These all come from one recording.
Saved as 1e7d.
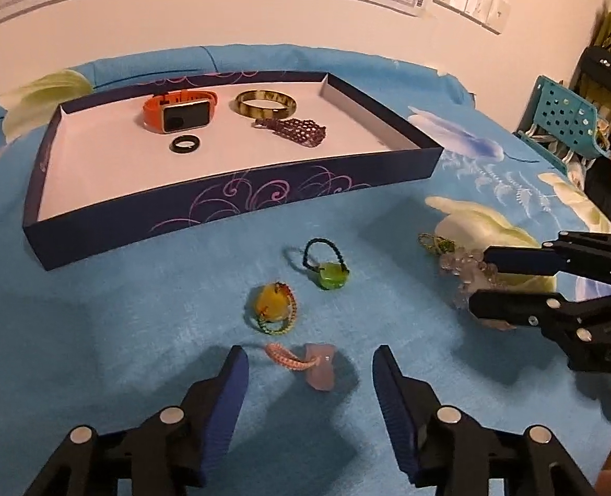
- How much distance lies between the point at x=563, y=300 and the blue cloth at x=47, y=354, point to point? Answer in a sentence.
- The real-world distance between the point at x=563, y=300 and the blue cloth at x=47, y=354 is approximately 9.7in.
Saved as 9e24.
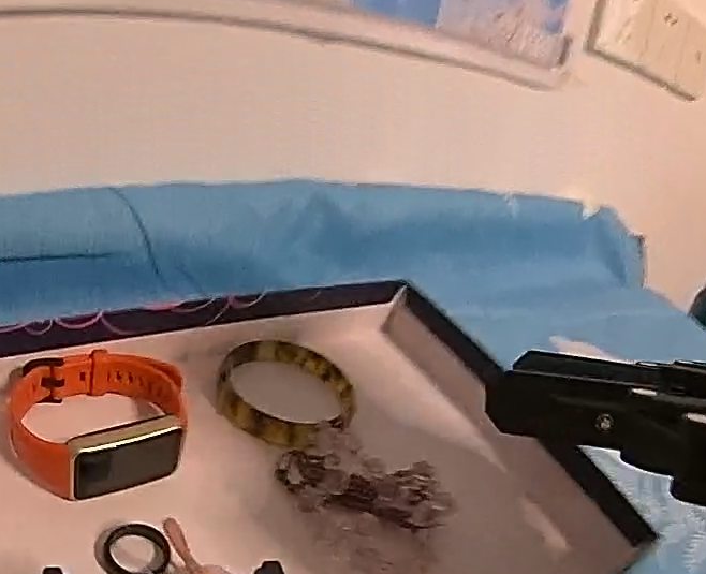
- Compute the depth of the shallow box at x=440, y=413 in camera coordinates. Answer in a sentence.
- The camera sees the shallow box at x=440, y=413 at a depth of 12.4in.
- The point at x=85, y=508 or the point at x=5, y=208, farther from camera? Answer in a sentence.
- As for the point at x=85, y=508 and the point at x=5, y=208, the farther away is the point at x=5, y=208.
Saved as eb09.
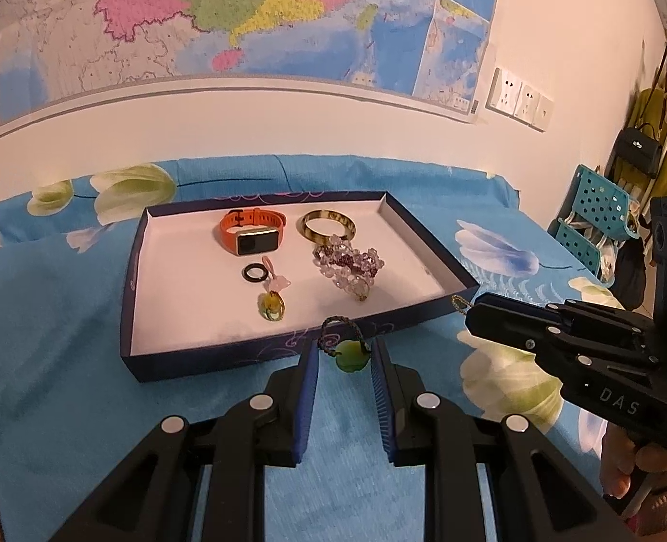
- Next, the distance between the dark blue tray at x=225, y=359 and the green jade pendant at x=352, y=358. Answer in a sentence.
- The dark blue tray at x=225, y=359 and the green jade pendant at x=352, y=358 are 3.8in apart.
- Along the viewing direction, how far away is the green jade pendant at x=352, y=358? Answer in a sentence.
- The camera sees the green jade pendant at x=352, y=358 at a depth of 4.9in.
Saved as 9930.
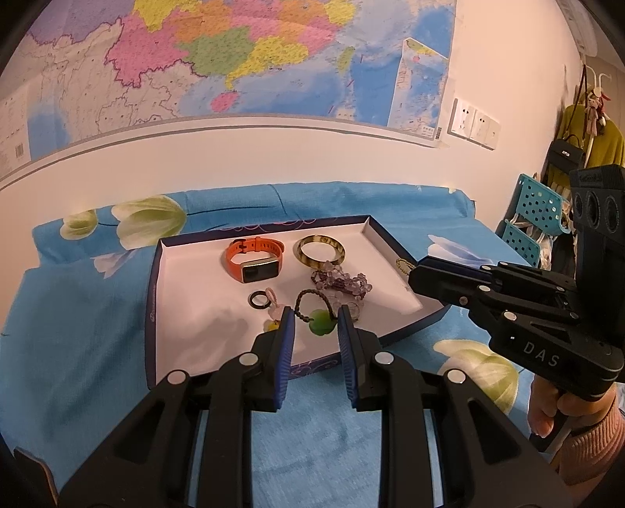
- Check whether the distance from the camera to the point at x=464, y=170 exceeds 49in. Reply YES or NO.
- NO
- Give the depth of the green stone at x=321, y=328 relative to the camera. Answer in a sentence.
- Measured from the camera, the green stone at x=321, y=328 is 4.9in away.
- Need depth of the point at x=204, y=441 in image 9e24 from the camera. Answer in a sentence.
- The point at x=204, y=441 in image 9e24 lies at roughly 9.7in from the camera.
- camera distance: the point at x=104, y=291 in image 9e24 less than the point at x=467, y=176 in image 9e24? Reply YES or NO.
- YES
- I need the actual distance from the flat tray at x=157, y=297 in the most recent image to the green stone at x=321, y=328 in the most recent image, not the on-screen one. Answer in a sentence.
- The direct distance between the flat tray at x=157, y=297 in the most recent image and the green stone at x=321, y=328 in the most recent image works out to 6.9in.
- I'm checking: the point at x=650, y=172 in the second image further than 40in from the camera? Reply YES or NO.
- NO
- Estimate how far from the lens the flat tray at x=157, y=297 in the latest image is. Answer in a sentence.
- The estimated depth of the flat tray at x=157, y=297 in the latest image from the camera is 7.8in.
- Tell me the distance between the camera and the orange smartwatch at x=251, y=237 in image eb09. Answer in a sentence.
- The orange smartwatch at x=251, y=237 in image eb09 sits 10.4in from the camera.
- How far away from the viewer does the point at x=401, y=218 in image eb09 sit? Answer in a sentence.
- In camera coordinates, the point at x=401, y=218 in image eb09 has a depth of 14.0in.
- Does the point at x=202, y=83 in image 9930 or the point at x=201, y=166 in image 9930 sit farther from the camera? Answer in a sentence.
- Between the point at x=202, y=83 in image 9930 and the point at x=201, y=166 in image 9930, the one lying at greater depth is the point at x=201, y=166 in image 9930.
